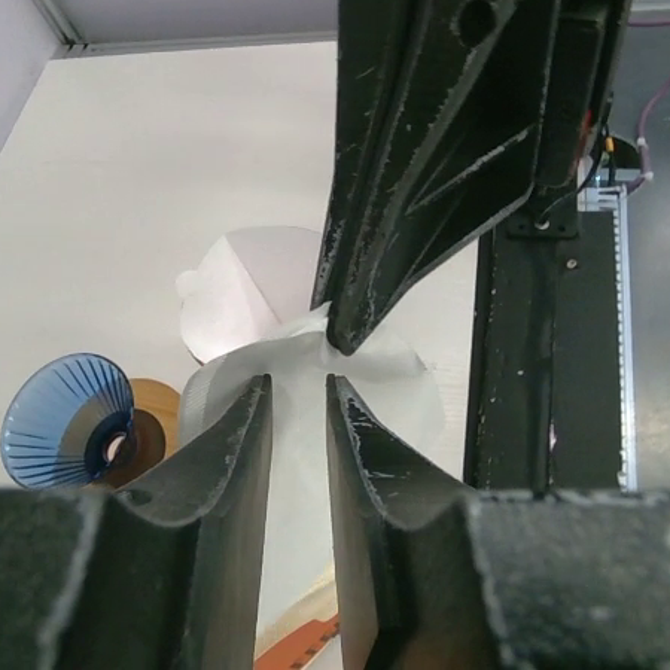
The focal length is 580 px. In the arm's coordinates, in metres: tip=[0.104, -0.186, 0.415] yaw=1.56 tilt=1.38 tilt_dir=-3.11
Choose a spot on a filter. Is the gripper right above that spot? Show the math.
Filter: at (69, 420)
Going straight down, the gripper lands at: (307, 401)
Offset right in the image ≈ -0.221 m
Offset up in the image ≈ 0.077 m, ignoring height (the point only appears below the landing spot because of the viewpoint)
Image right, in the arm's axes = (cos(yaw), sin(yaw)) = (cos(1.56), sin(1.56)) = (0.011, 1.000)
Image up, in the arm's axes = (-sin(yaw), cos(yaw)) = (-1.000, 0.011)
Move = offset right * image right + offset up * image up = -0.221 * (0.011, 1.000) + 0.077 * (-1.000, 0.011) = (-0.079, -0.220) m
New position = tip + move = (0.104, -0.186) + (-0.079, -0.220) = (0.025, -0.406) m
Length of the move = sqrt((-0.079)^2 + (-0.220)^2) = 0.234 m
Lined up (within 0.02 m)? 0.234 >= 0.02, so no
